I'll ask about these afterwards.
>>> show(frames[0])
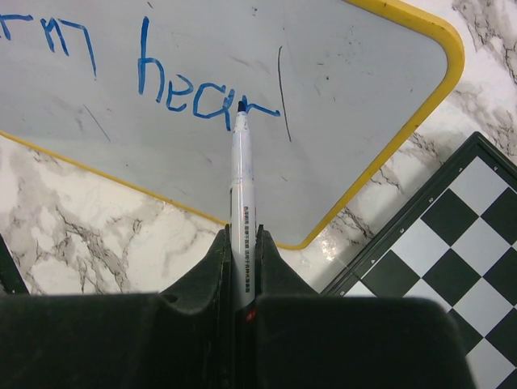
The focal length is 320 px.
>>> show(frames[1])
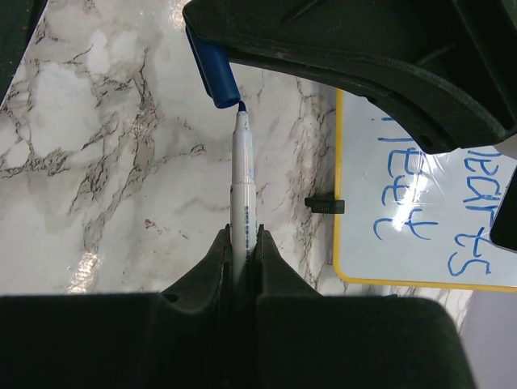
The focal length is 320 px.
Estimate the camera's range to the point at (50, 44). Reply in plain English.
19.4 centimetres from the camera.
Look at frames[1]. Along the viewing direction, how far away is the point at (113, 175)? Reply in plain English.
The point at (113, 175) sits about 22.3 centimetres away.
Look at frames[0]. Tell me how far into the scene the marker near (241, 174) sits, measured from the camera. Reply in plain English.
Somewhere near 11.9 centimetres.
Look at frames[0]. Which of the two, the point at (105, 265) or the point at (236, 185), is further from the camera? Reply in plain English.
The point at (105, 265) sits farther back.
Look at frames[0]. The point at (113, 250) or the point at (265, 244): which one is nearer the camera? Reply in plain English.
The closer one is the point at (265, 244).
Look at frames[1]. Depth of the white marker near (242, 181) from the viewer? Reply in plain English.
Around 11.8 centimetres.
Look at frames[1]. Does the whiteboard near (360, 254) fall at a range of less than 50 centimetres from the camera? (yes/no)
Yes.
